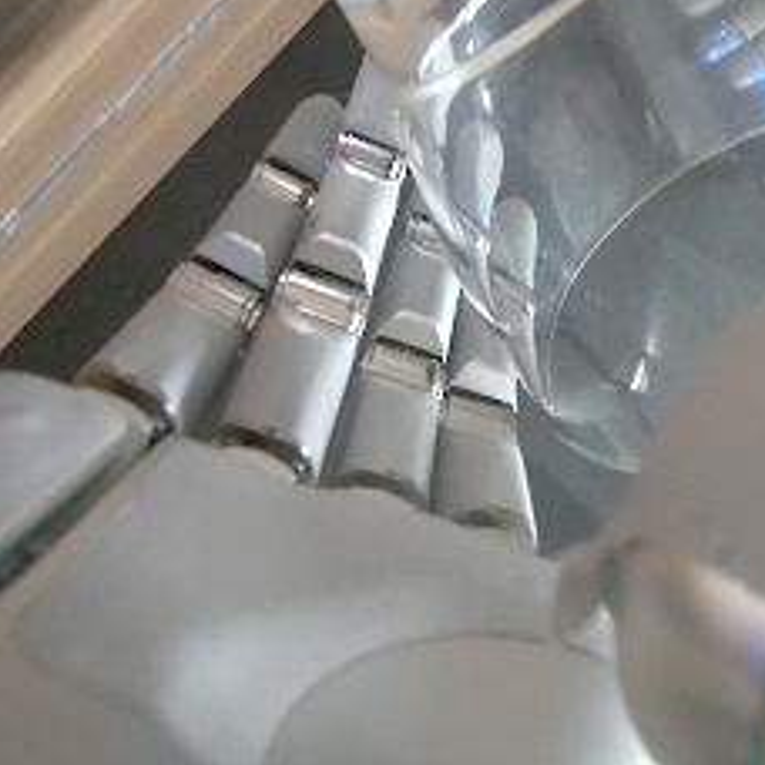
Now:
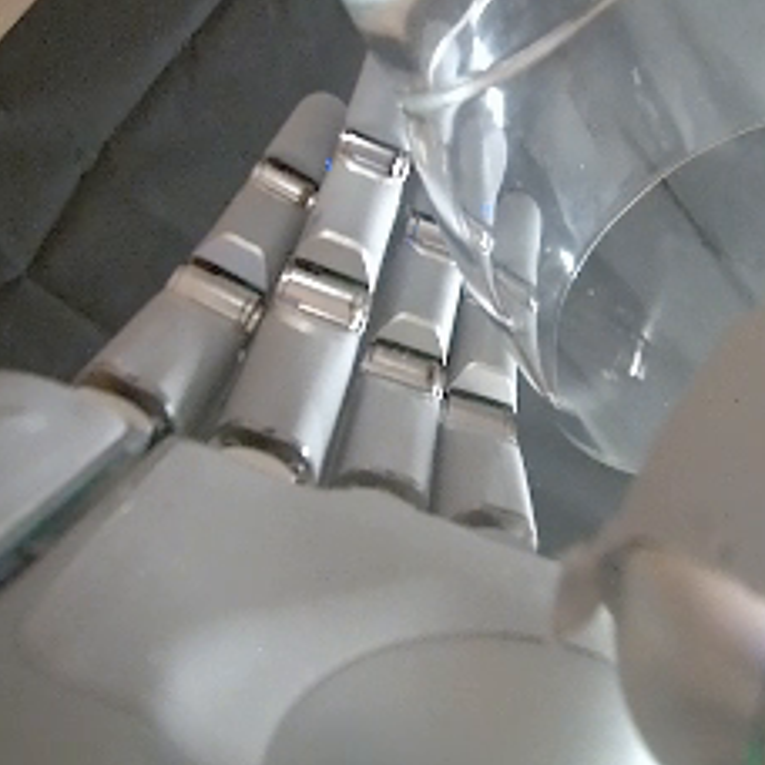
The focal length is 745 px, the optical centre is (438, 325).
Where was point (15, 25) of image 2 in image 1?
[15, 336]
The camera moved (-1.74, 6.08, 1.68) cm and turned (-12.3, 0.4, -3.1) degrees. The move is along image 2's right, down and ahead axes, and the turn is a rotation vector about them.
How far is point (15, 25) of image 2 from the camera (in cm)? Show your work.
Match in image 1: (15, 336)
Lens distortion: small, but non-square pixels can throw off triangulation
Estimated depth ≈ 47.1 cm
